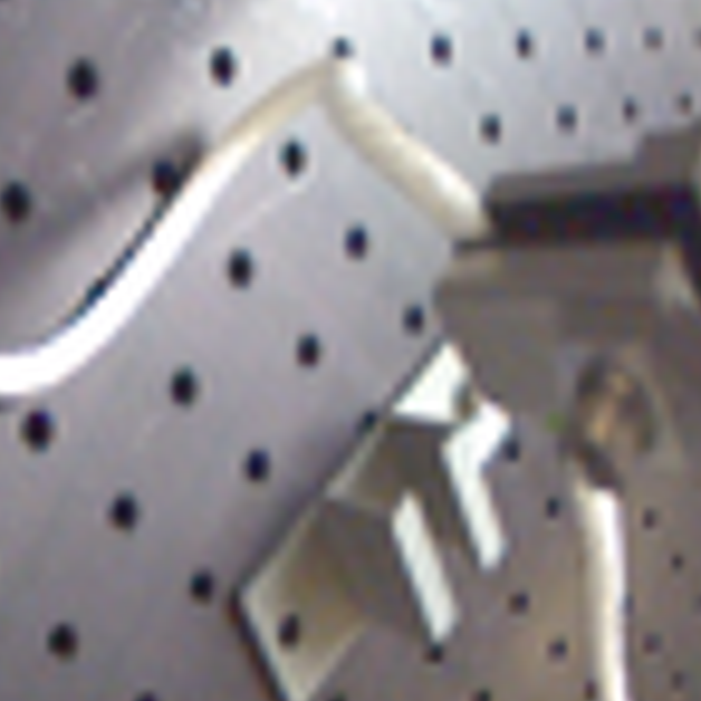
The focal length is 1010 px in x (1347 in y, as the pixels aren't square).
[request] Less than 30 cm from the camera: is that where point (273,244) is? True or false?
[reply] True.
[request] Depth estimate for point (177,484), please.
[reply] That's 22.0 cm.
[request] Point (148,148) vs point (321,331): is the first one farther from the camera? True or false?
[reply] False.
